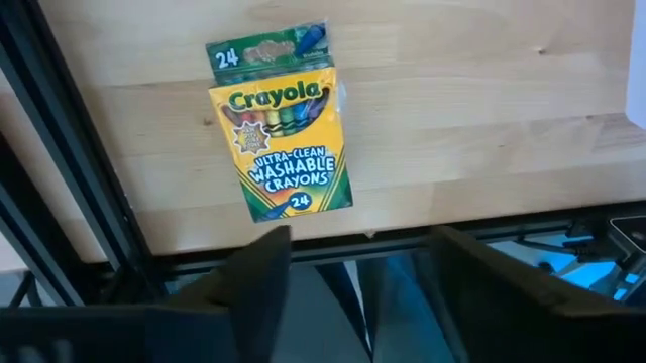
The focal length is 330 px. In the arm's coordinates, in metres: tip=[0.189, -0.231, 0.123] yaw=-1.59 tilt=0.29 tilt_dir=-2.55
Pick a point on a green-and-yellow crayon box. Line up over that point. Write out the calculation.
Green-and-yellow crayon box: pixel (282, 123)
Going straight down, the gripper lands at: (314, 124)
Error right in the image ≈ -0.019 m
Error up in the image ≈ 0.002 m
Image right, in the arm's axes = (cos(yaw), sin(yaw)) = (cos(-1.59), sin(-1.59)) = (-0.019, -1.000)
Image up, in the arm's axes = (-sin(yaw), cos(yaw)) = (1.000, -0.019)
Move = error right · image right + error up · image up = -0.019 · (-0.019, -1.000) + 0.002 · (1.000, -0.019) = (0.002, 0.019) m
New position = tip + move = (0.189, -0.231) + (0.002, 0.019) = (0.191, -0.212) m
Distance to move = √(0.002² + 0.019²) = 0.019 m
Lined up before moving (within 0.02 m)? 0.019 < 0.02, so yes
